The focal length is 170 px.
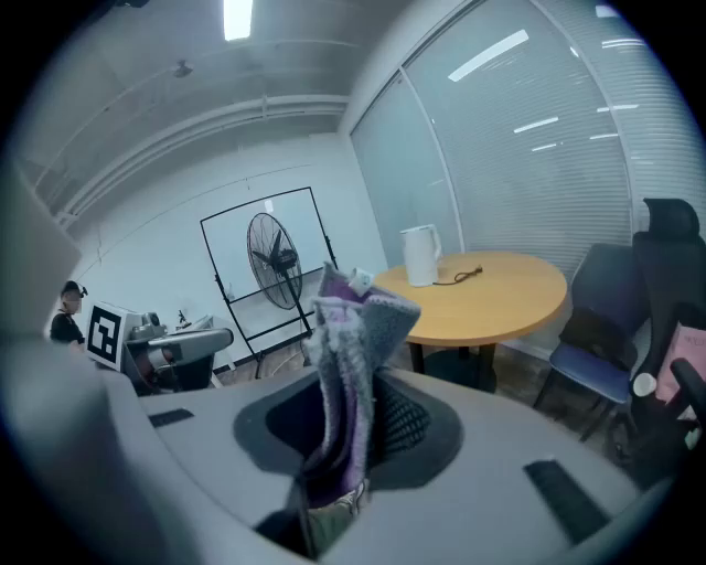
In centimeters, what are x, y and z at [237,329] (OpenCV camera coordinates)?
(-145.5, 60.5, 179.8)

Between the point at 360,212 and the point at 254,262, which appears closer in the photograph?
the point at 254,262

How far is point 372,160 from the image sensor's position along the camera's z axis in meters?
1.649

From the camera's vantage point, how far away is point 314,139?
1842 mm

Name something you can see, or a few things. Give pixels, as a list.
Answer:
- grey-purple cloth (350,320)

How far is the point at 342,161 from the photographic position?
6.483 ft

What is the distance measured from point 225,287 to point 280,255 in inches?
32.68

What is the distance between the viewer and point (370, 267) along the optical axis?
7.449 feet

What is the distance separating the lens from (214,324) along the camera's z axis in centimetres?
168.9

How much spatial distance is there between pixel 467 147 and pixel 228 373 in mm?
3289

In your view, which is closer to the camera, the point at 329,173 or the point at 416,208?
the point at 416,208

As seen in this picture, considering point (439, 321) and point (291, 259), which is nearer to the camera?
point (439, 321)

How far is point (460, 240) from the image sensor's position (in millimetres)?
1134

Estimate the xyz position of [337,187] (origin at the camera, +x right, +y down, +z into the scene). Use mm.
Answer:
(-222, -1232, 2005)

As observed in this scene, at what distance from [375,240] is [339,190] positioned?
2.702 feet

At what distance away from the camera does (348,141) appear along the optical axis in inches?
71.78

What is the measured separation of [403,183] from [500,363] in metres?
1.702

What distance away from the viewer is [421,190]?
4.198 feet
